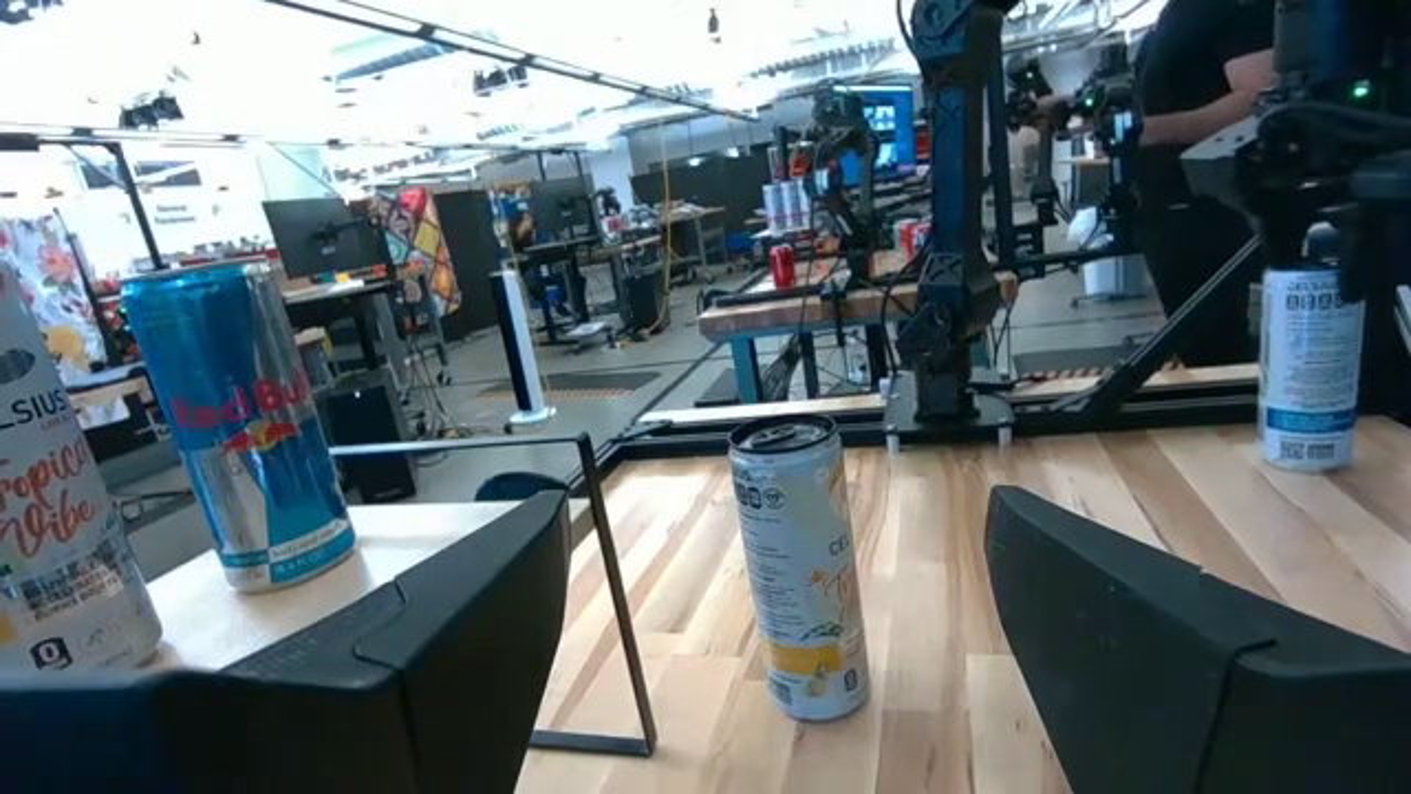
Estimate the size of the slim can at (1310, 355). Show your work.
Physical span ≈ 18.6 cm
Endpoints: (1307, 471), (1315, 228)
Span in pixels = √((1315 - 1307)² + (471 - 228)²) = 243 px
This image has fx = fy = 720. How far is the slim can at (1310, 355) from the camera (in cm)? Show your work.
Depth = focal length × physical span / span in pixels = 720 × 18.6 / 243 = 55.1 cm
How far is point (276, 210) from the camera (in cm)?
360.9
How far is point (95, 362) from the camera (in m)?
3.346
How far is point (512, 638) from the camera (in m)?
0.083
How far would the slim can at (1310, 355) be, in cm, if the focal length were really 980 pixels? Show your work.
Depth = focal length × physical span / span in pixels = 980 × 18.6 / 243 = 75.0 cm
